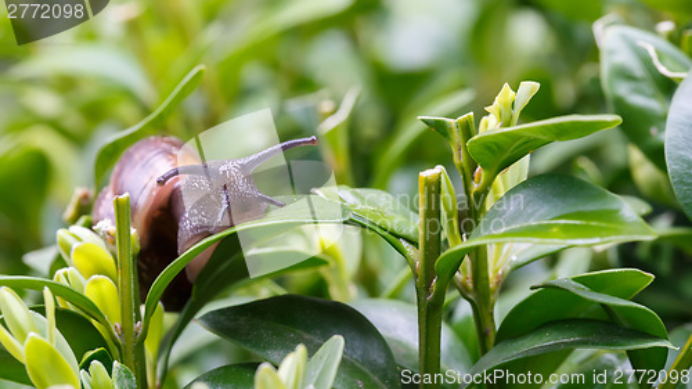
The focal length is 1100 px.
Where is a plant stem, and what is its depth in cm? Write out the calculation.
Position in the image: (128, 290)
Edges: (121, 195), (137, 386)
Size in pixels = sqrt((137 - 121)^2 + (386 - 195)^2) = 192 px
Real size: about 2.6 cm
Distance from the camera = focal length * real size / size in pixels = 1100 * 2.6 / 192 = 14.9 cm
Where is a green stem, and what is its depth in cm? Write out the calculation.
Position in the image: (429, 274)
Edges: (429, 388), (432, 169)
Size in pixels = sqrt((432 - 429)^2 + (388 - 169)^2) = 219 px
Real size: about 2.8 cm
Distance from the camera = focal length * real size / size in pixels = 1100 * 2.8 / 219 = 14.1 cm
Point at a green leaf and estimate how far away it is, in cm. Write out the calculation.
Position in the image: (551, 219)
Edges: (438, 260), (629, 208)
Size in pixels = sqrt((629 - 438)^2 + (260 - 208)^2) = 198 px
Real size: about 2.4 cm
Distance from the camera = focal length * real size / size in pixels = 1100 * 2.4 / 198 = 13.3 cm
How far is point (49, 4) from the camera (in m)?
0.21
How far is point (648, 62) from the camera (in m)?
0.18
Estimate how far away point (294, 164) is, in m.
0.16
